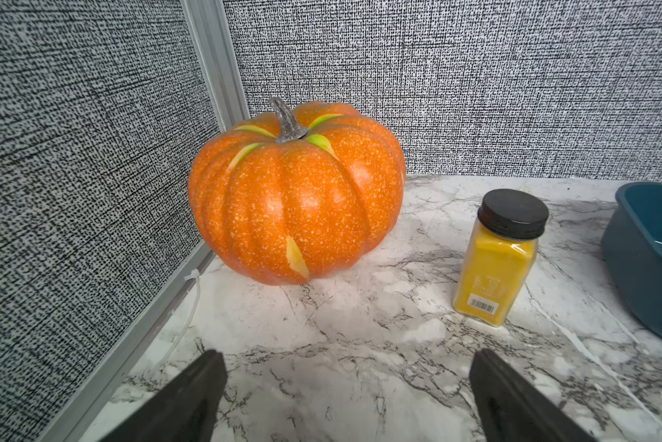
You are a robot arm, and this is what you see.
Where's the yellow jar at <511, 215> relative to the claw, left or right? Right.
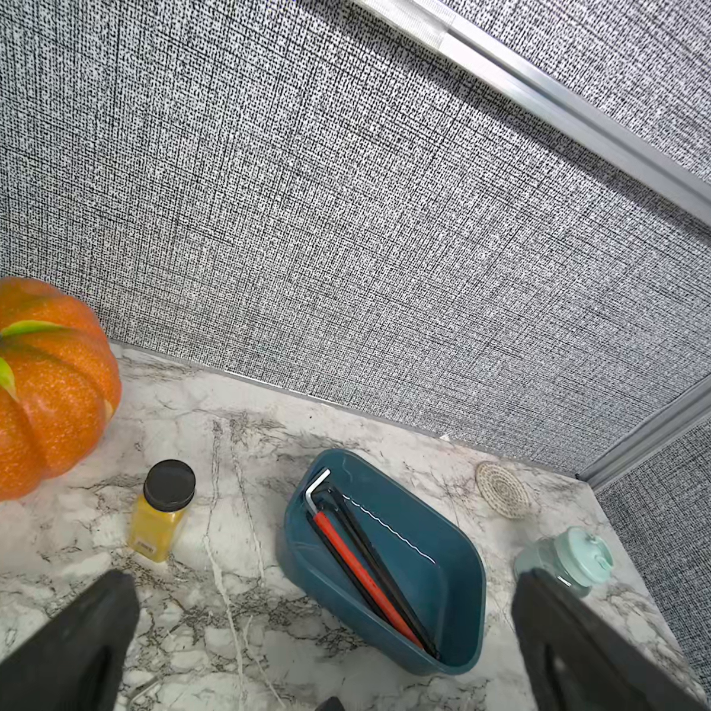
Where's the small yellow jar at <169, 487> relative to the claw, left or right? Left.
